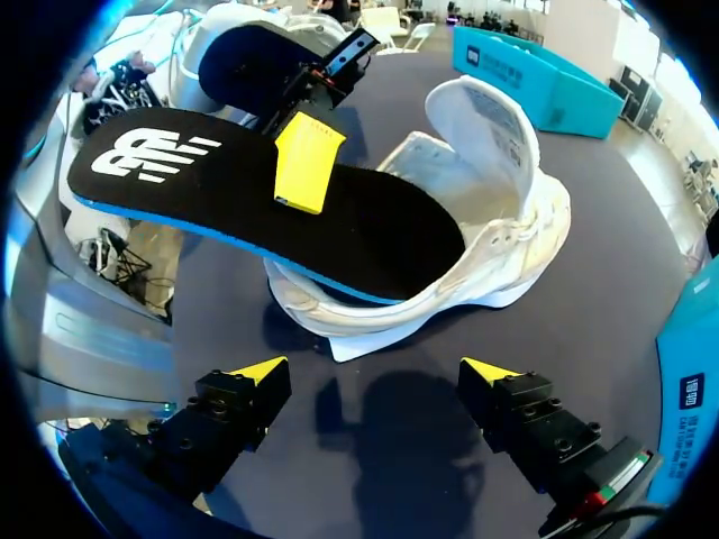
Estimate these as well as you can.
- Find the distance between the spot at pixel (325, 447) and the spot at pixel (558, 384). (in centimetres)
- ~22.4 cm
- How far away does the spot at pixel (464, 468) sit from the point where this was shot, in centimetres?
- It's roughly 14.2 cm from the lens.
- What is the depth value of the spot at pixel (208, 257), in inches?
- About 10.2 in from the camera.
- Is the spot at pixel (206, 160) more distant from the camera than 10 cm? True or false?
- false
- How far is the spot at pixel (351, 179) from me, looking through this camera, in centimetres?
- Approximately 10.8 cm.
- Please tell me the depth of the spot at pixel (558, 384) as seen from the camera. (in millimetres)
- 157 mm, roughly.
